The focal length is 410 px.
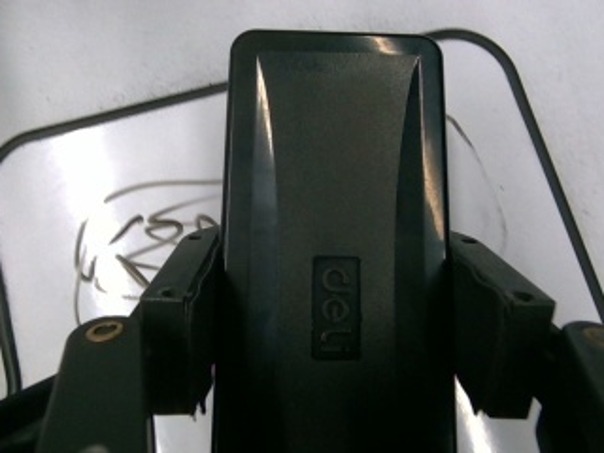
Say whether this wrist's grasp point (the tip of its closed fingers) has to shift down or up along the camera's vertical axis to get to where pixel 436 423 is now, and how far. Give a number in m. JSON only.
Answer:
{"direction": "down", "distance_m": 0.029}

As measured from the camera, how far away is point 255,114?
81 mm

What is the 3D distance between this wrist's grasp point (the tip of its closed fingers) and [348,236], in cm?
3.5

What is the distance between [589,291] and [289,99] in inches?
4.09

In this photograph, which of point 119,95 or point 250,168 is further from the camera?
point 119,95

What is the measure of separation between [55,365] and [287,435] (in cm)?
7.1

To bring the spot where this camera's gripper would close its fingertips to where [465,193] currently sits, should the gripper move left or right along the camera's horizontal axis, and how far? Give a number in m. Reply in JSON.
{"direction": "right", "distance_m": 0.044}

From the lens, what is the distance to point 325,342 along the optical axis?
0.247 ft

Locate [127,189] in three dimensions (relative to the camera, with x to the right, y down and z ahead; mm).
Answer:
(-50, -11, 115)

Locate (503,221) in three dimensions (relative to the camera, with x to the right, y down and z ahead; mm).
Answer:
(59, -1, 122)

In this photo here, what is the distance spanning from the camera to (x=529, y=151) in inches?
4.98

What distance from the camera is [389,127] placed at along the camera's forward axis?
3.21 inches

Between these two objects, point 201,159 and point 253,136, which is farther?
point 201,159

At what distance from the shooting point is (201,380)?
69 millimetres

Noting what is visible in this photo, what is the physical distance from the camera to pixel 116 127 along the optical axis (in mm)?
118

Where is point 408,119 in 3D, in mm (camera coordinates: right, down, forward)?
(21, -21, 82)

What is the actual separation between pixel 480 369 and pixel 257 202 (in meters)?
0.048

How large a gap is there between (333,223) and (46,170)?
0.291ft

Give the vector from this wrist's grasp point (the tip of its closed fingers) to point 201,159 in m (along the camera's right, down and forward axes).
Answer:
(-0.033, -0.026, 0.006)

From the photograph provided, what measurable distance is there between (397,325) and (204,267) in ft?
0.121

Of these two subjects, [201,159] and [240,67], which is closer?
[240,67]

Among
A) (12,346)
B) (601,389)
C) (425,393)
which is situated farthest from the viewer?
(12,346)

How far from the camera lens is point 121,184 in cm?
11.5

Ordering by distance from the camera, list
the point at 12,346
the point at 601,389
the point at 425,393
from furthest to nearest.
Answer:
1. the point at 12,346
2. the point at 425,393
3. the point at 601,389

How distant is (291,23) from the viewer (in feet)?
0.428

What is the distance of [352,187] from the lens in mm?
80

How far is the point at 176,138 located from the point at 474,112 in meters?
0.090
